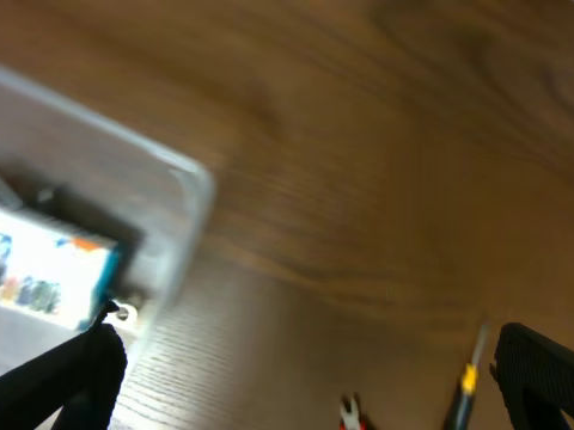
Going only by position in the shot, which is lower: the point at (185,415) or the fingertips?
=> the point at (185,415)
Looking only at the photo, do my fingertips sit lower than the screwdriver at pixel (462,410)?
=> no
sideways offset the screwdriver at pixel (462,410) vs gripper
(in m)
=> 0.153 right
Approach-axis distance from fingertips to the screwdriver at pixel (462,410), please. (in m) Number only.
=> 0.195
